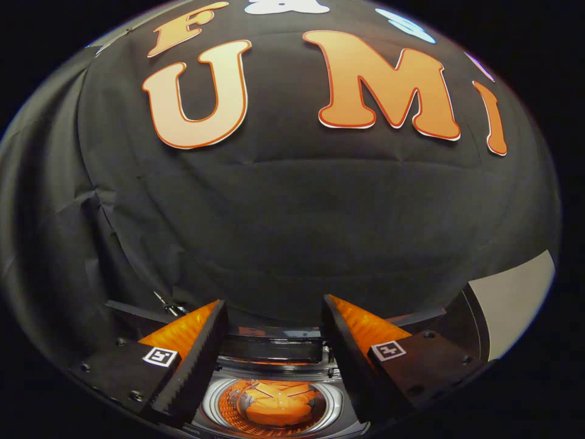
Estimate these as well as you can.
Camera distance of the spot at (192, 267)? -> 0.627 meters, roughly.
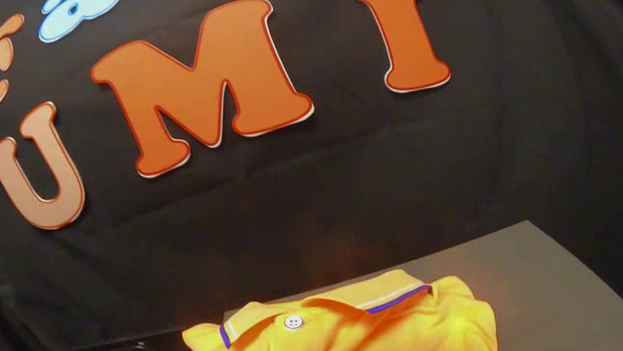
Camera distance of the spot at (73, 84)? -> 0.477 meters, roughly.
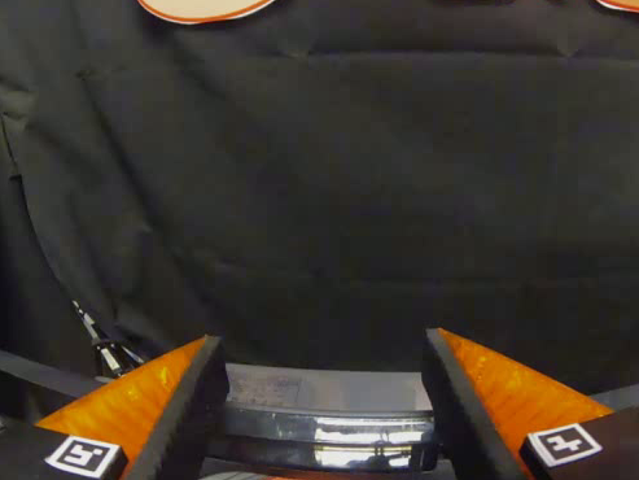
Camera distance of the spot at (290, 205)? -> 0.607 meters, roughly.
